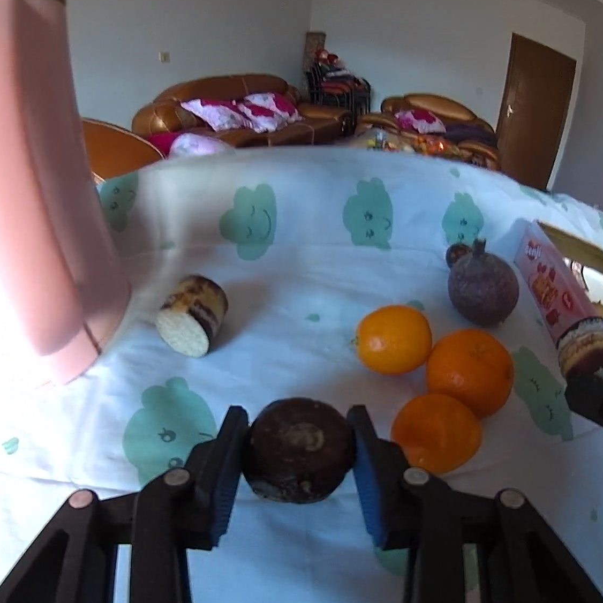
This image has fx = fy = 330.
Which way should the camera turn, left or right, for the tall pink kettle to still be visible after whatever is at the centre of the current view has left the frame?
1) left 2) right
1)
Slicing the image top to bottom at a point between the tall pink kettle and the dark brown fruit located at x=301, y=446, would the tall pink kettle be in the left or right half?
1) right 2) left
2)
